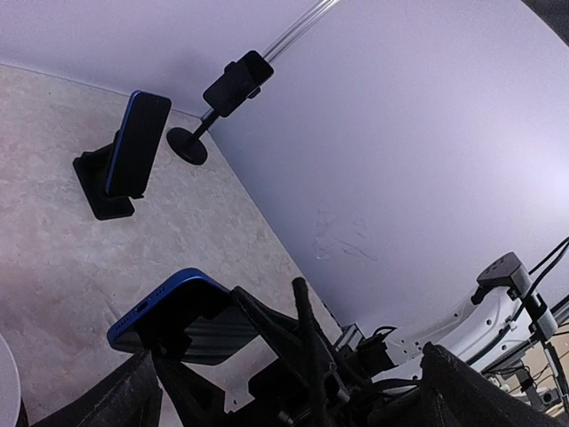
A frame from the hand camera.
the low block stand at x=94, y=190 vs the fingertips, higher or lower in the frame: higher
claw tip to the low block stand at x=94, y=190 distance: 16.4 inches
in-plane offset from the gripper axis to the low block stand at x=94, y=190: left 10.8 inches / down 2.2 inches
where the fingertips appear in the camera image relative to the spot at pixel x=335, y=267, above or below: below
